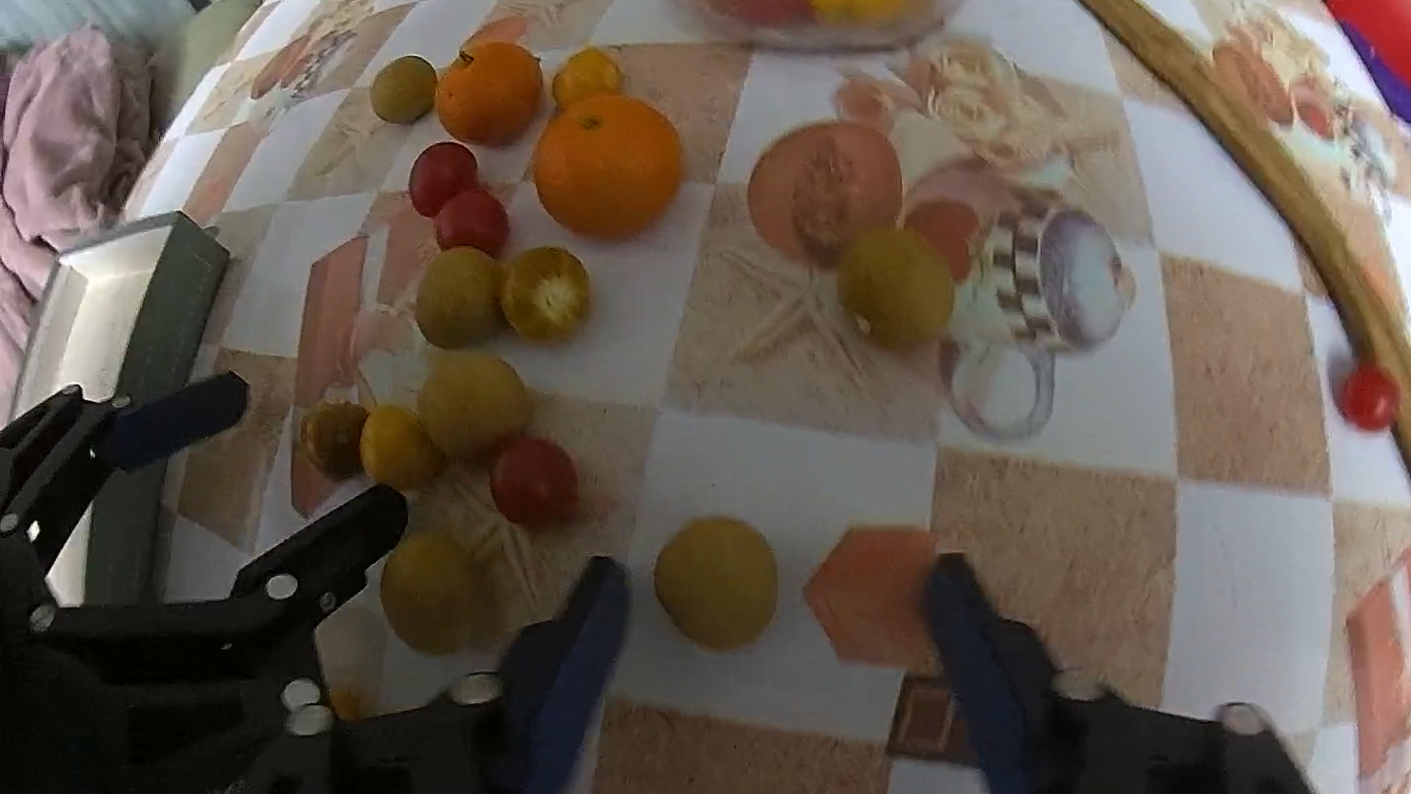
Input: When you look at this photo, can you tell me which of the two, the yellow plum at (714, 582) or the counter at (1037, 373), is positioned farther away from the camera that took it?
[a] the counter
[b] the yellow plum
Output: [a]
